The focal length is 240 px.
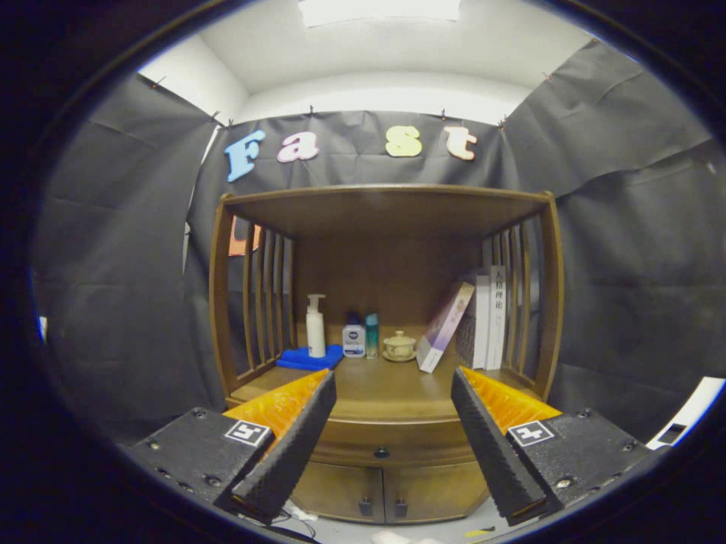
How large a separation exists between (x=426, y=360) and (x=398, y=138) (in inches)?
49.31

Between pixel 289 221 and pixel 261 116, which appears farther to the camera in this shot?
pixel 261 116

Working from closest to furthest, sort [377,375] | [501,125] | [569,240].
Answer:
[377,375]
[569,240]
[501,125]

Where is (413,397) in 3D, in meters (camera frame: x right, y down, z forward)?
(0.085, 0.268, 0.387)

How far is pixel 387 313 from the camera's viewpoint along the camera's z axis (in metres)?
0.775

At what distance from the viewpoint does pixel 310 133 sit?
1.167m

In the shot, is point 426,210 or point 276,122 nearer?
point 426,210

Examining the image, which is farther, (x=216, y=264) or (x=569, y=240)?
(x=569, y=240)

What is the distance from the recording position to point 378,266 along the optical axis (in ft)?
2.569

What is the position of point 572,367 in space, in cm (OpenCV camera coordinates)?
(80.9, 44.4, 61.5)

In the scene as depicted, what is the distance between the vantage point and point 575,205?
0.634 meters

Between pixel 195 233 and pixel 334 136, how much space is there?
98.3 centimetres

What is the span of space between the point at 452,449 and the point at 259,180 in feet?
4.856

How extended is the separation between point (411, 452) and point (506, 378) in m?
0.272

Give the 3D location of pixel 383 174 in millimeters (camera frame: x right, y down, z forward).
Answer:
(88, -571, 1155)

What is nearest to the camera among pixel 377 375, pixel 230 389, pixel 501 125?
pixel 230 389

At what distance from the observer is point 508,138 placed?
1.010 meters

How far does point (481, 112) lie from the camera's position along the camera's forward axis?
1.079m

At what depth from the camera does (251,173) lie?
117.8 cm

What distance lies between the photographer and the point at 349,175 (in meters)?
1.165

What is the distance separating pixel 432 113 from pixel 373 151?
0.505m

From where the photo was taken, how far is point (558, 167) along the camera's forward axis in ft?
2.244

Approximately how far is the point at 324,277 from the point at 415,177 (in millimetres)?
771
